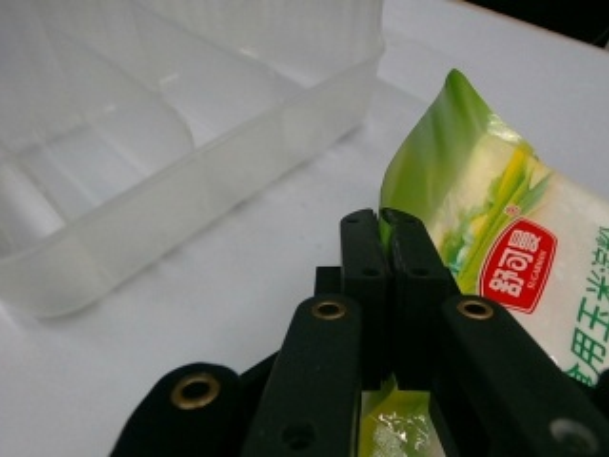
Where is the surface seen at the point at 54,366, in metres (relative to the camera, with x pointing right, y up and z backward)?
(-0.094, -0.052, -0.165)

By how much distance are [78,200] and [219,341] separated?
114mm

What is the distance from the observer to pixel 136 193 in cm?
15.5

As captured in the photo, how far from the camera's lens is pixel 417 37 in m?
0.35

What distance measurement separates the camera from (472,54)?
335 millimetres

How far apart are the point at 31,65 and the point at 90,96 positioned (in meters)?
0.03

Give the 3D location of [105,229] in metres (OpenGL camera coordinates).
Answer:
(-0.071, 0.000, -0.156)

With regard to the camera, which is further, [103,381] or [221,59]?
[221,59]

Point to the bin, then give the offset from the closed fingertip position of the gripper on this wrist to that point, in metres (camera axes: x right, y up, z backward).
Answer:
(130, 172), offset (-0.114, 0.037, -0.126)

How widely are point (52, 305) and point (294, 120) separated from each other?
12.7 cm

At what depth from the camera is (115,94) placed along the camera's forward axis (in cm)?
25.6

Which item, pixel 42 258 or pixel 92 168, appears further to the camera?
pixel 92 168

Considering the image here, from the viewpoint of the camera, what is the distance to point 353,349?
0.06 meters

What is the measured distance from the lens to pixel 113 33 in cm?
25.1

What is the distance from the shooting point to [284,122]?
0.644 feet

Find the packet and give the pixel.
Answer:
[549, 286]

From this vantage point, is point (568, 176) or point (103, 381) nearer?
point (103, 381)

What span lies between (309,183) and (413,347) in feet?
0.53

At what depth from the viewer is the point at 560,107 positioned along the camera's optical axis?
0.29 m
